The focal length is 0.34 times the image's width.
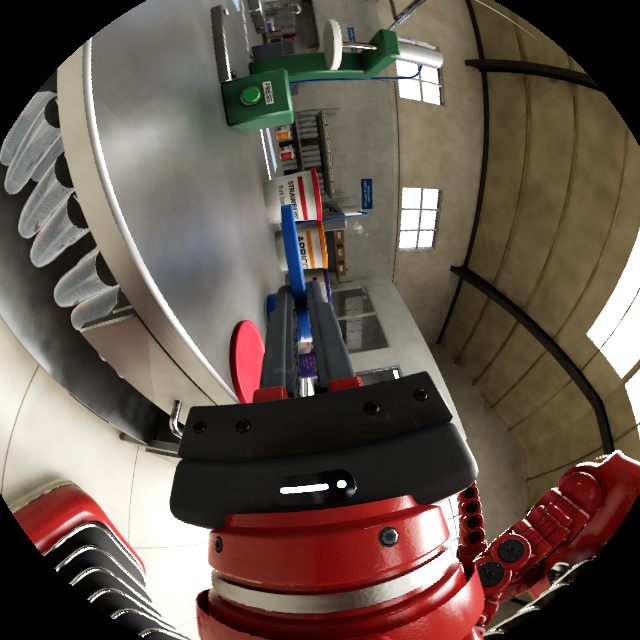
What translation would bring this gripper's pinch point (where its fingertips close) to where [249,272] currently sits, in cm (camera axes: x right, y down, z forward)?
(-10.2, -5.8, 17.9)

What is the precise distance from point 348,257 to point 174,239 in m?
5.065

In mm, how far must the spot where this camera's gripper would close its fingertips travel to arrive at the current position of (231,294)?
134

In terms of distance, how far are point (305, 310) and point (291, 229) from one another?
0.058 metres

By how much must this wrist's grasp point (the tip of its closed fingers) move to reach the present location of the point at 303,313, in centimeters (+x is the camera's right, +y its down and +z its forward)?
(0.3, 1.6, -1.0)

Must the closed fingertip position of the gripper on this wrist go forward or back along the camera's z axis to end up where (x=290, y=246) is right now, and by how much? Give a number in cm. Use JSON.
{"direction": "back", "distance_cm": 2.5}

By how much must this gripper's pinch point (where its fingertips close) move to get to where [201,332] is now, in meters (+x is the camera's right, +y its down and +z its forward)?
(-0.090, 0.032, 0.009)

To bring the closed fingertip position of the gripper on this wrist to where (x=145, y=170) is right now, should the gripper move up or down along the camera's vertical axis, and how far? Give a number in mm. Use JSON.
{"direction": "up", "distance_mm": 85}

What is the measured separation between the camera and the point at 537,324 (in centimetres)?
334.1

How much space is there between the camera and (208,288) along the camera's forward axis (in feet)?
0.651

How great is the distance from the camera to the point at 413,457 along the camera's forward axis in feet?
0.135

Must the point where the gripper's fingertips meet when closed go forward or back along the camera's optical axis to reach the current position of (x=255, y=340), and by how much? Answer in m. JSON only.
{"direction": "forward", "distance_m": 0.144}

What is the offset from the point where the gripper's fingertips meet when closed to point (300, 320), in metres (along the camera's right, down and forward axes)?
(0.001, 0.021, -0.005)

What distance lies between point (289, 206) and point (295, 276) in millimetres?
65

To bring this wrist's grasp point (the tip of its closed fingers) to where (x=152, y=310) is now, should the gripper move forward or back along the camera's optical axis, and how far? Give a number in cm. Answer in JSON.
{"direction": "back", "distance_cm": 3.9}

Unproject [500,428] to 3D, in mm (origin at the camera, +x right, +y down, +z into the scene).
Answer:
(5840, 3511, 4767)

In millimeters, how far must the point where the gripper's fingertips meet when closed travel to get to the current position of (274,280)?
412

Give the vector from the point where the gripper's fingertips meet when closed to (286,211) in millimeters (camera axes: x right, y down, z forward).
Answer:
(-11, -62, -14)

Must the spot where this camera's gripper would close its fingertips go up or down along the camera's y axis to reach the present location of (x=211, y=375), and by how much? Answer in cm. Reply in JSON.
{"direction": "down", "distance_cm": 7.4}

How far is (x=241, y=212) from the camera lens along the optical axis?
12.64 inches
